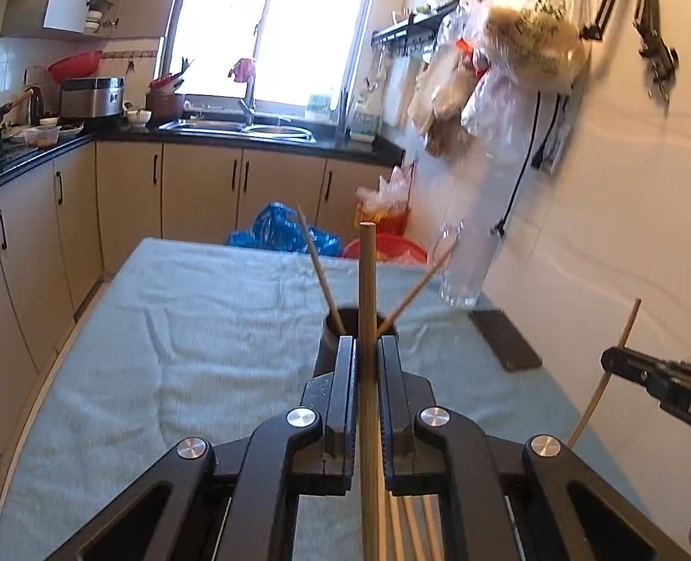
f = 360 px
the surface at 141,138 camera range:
1.3 m
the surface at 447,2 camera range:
0.8 m
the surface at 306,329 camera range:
0.5 m
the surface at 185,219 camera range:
1.5 m
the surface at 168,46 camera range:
1.5 m
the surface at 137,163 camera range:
1.3 m
